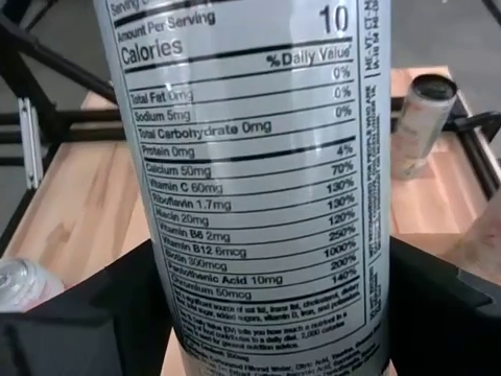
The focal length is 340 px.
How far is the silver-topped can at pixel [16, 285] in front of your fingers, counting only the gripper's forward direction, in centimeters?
About 19.2 cm along the axis.
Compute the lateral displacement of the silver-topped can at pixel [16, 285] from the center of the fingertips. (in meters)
Roughly 0.247 m left.
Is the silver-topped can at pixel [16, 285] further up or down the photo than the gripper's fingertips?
In the photo, the silver-topped can at pixel [16, 285] appears further down.
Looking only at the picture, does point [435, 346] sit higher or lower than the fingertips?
In the picture, point [435, 346] appears lower than the fingertips.
